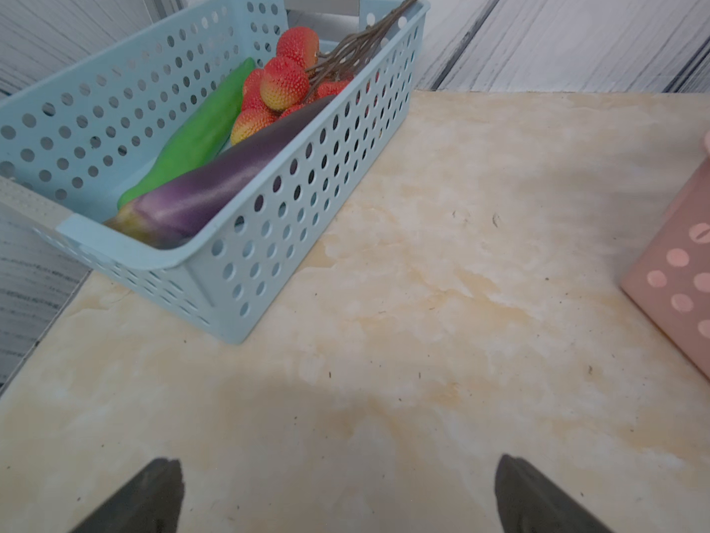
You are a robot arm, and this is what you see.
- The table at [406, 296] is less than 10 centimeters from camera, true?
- No.
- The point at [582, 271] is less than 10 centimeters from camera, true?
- No.
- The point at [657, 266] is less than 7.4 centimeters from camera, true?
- No.
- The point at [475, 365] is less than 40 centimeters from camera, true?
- Yes.
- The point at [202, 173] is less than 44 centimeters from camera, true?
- Yes.
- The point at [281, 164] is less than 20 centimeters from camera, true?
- Yes.
